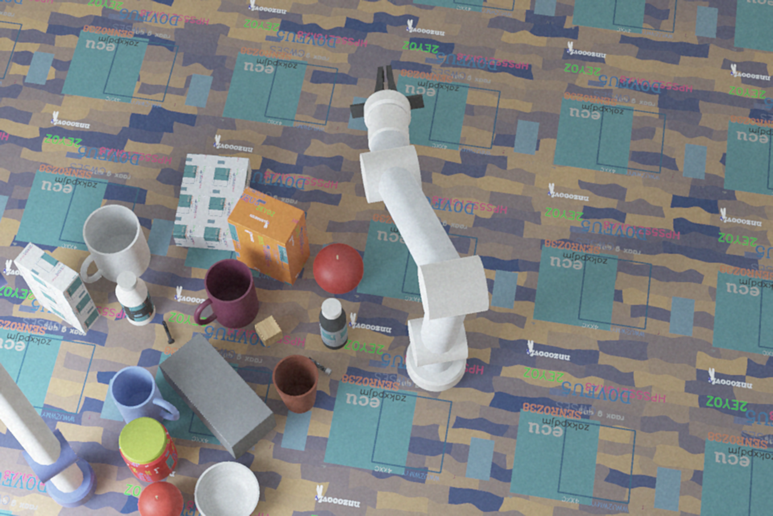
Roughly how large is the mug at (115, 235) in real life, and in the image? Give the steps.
Physical span ≈ 12.8 cm
Edge pixels: (115, 205), (115, 281)
Span in the image = 281 − 205 = 76 px
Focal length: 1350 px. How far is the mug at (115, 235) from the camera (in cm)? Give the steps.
Depth = focal length × physical span ÷ span in the image = 1350 × 12.8 ÷ 76 = 227.4 cm
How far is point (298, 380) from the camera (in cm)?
214.8
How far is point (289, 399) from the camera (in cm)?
206.3
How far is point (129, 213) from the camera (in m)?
2.192
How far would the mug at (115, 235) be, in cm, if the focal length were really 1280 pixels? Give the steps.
Depth = focal length × physical span ÷ span in the image = 1280 × 12.8 ÷ 76 = 215.6 cm
